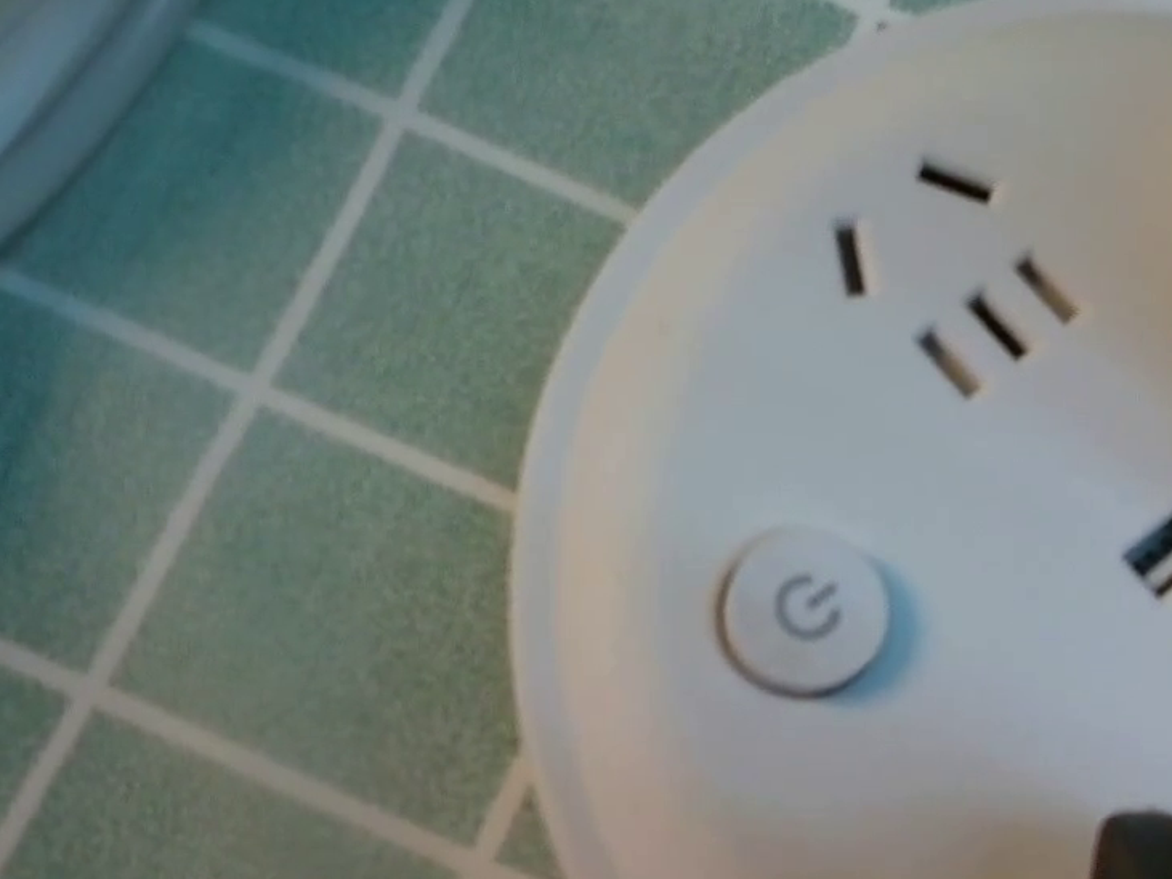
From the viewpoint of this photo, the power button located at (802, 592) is 13.0 cm away.
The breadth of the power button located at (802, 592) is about 1.5 cm.
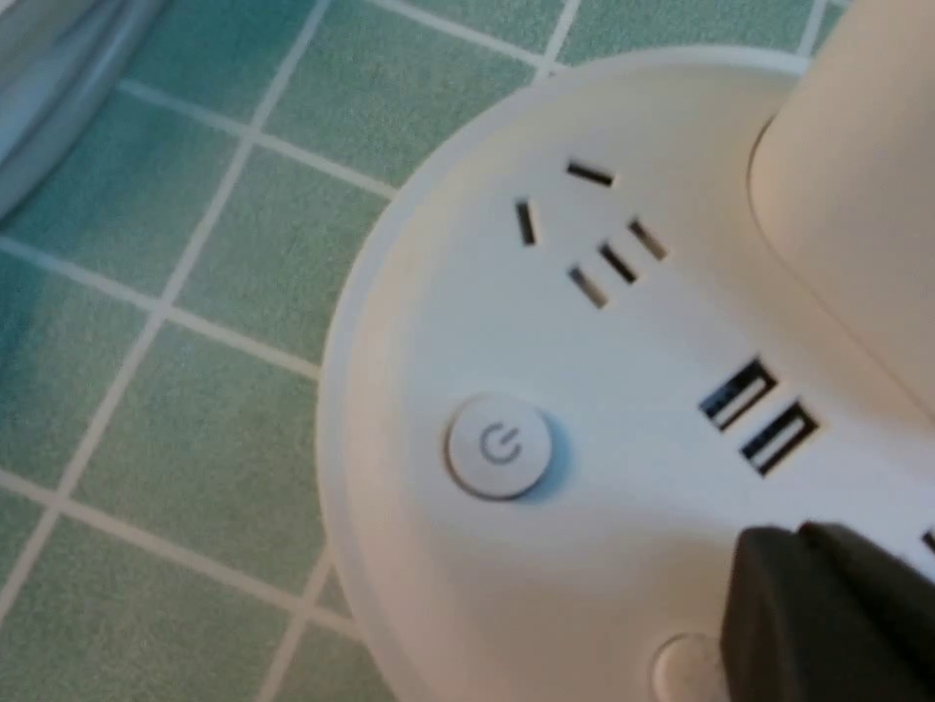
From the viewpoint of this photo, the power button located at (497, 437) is 12.7 cm away.
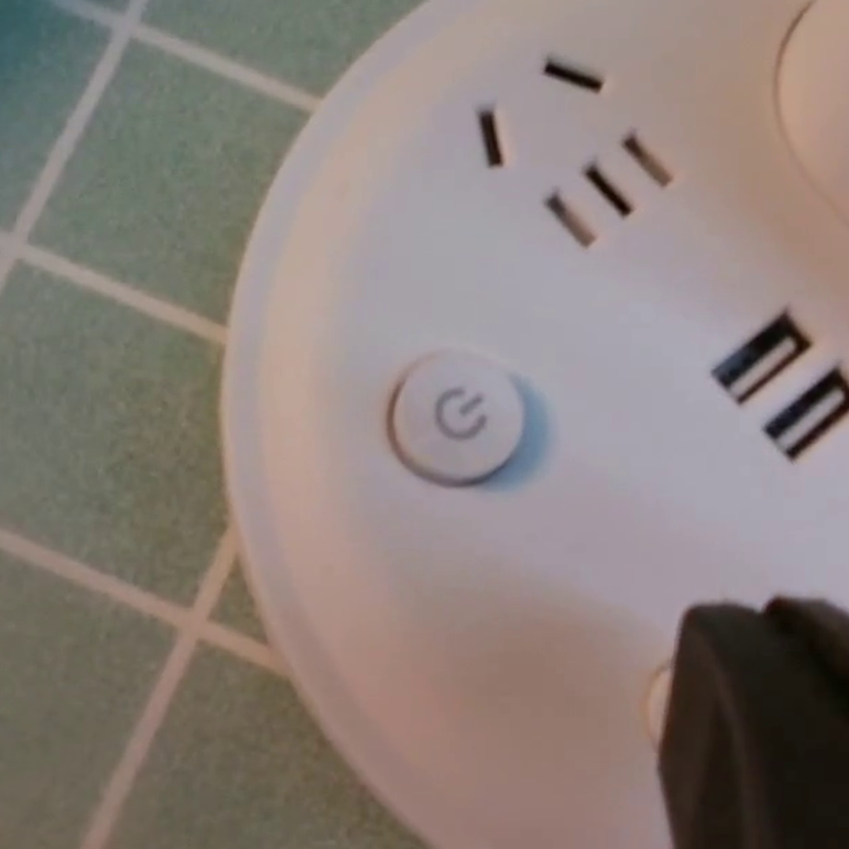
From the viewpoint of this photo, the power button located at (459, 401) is 14.1 cm away.
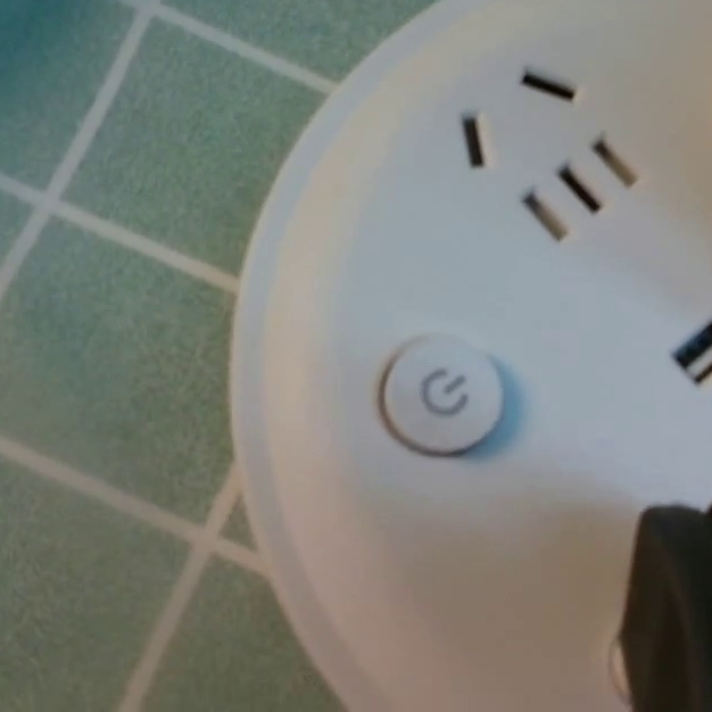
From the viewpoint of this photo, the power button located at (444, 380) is 12.9 cm away.
